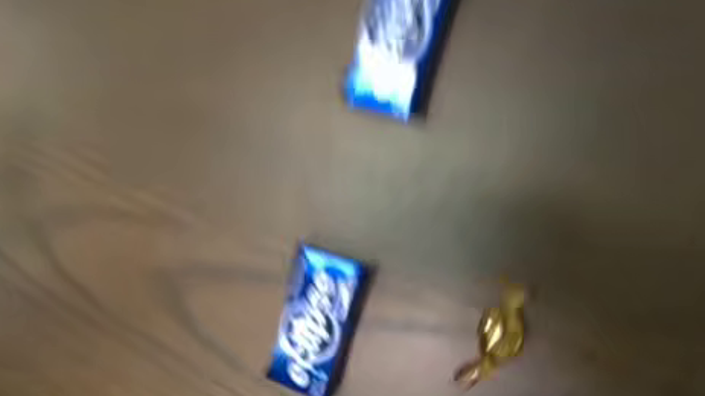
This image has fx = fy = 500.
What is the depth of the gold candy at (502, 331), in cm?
24.8
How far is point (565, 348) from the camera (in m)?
0.233
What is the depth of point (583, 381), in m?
0.232
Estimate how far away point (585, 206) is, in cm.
22.4
